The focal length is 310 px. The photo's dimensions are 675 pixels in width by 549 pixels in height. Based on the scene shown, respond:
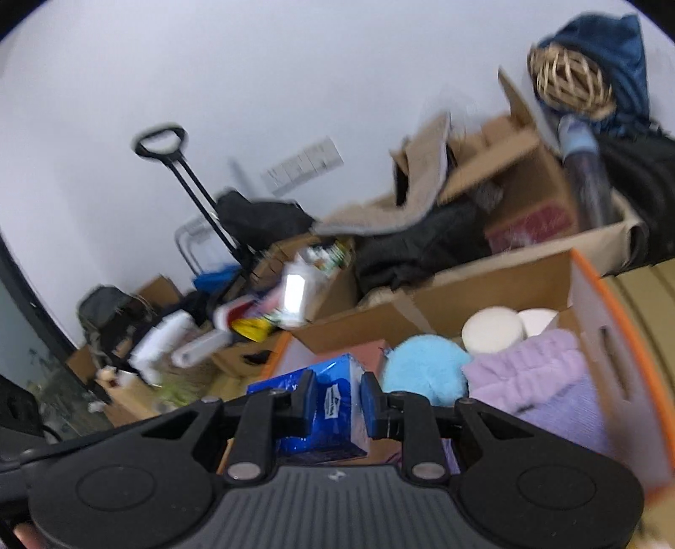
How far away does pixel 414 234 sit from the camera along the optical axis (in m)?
0.388

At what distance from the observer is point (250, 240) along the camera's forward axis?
0.784 m

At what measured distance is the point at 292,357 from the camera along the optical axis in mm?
346

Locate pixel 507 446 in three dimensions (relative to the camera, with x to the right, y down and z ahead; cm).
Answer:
(4.0, 3.9, 5.7)

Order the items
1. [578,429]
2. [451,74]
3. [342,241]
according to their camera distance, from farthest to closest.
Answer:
[451,74], [342,241], [578,429]

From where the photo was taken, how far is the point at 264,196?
0.975m

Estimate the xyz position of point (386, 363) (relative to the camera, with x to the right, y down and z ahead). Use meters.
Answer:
(0.047, 0.084, 0.291)

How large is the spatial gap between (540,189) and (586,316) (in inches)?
9.98

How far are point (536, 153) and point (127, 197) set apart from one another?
1.389 meters

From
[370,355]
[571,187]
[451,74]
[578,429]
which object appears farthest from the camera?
[451,74]

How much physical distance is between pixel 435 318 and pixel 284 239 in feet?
1.682

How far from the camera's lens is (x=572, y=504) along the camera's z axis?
0.033 meters

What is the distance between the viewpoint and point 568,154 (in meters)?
0.359

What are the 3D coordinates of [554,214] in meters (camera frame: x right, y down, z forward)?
(0.319, -0.096, 0.380)

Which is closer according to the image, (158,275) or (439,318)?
(439,318)

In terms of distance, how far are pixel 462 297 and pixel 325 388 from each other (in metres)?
0.200

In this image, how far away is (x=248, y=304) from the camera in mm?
499

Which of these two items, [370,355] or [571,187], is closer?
[370,355]

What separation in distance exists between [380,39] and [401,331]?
731 mm

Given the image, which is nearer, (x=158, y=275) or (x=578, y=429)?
(x=578, y=429)

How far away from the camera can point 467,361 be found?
247 mm

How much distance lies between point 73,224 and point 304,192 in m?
1.388

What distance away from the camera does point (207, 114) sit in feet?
2.793
